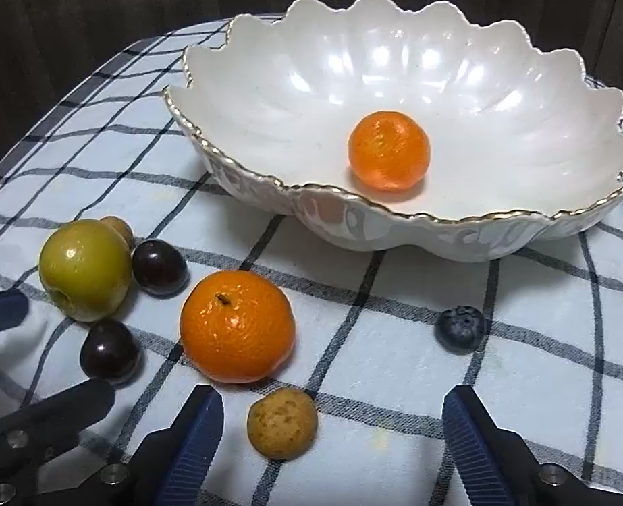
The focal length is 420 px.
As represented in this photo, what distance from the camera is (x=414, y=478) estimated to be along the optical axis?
135mm

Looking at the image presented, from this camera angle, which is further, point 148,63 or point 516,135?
point 148,63

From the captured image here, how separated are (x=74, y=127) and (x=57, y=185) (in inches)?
3.22

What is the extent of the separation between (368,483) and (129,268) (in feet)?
0.458

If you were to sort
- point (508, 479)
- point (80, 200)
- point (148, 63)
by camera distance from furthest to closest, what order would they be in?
point (148, 63)
point (80, 200)
point (508, 479)

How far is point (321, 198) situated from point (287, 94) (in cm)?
19.1

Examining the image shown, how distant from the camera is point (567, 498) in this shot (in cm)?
6.0

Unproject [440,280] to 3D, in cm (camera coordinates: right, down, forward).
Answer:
(6.3, 1.3, 19.7)

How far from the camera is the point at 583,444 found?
13.3cm

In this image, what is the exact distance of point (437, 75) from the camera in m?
0.312

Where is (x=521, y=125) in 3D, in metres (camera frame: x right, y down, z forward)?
(0.152, -0.097, 0.268)

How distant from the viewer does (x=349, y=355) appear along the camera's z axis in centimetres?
17.2

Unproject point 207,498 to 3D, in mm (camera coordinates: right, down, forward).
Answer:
(-40, 91, 132)

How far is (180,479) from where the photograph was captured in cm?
8.2

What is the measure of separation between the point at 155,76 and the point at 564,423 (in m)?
0.421

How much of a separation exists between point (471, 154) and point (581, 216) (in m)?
0.124

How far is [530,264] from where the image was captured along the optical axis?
0.199 m

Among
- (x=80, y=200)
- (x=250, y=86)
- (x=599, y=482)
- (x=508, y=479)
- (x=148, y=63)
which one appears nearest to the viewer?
(x=508, y=479)

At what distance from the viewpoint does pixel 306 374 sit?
0.548ft

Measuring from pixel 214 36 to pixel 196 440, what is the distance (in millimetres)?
454

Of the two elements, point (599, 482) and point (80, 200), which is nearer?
point (599, 482)

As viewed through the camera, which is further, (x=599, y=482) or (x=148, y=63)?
(x=148, y=63)

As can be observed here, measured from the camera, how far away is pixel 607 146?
0.636ft
